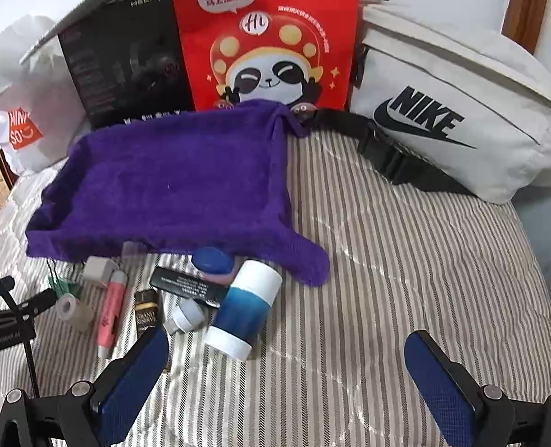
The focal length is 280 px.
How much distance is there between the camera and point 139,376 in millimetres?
75

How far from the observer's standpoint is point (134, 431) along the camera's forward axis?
0.514 ft

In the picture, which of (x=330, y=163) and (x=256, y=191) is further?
(x=330, y=163)

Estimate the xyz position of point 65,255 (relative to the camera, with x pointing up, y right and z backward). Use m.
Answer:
(-0.030, -0.250, -0.258)

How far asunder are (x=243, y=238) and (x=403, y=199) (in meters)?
0.193

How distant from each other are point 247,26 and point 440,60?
0.778 ft

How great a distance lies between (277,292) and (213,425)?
0.119m

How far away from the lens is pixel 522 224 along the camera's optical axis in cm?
28.3

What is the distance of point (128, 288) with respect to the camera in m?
0.243

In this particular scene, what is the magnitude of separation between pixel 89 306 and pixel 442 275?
0.361m

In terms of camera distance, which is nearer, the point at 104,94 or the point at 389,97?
the point at 389,97

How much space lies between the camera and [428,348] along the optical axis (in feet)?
0.268

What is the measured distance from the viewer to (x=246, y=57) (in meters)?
0.320

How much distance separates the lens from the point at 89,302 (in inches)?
9.22

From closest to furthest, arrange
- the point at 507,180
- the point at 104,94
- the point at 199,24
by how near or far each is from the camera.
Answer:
the point at 507,180
the point at 199,24
the point at 104,94

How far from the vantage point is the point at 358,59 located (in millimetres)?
319

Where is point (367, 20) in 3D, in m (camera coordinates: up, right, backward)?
(0.262, 0.111, -0.269)

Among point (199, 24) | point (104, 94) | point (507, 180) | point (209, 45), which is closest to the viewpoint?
point (507, 180)

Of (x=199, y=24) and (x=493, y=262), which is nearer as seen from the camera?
(x=493, y=262)

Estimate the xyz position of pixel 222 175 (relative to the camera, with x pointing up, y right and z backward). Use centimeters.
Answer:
(5.8, -6.3, -32.4)

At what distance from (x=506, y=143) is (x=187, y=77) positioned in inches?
16.93

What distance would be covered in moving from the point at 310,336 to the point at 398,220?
6.20 inches

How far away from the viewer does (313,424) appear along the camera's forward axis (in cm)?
16.3
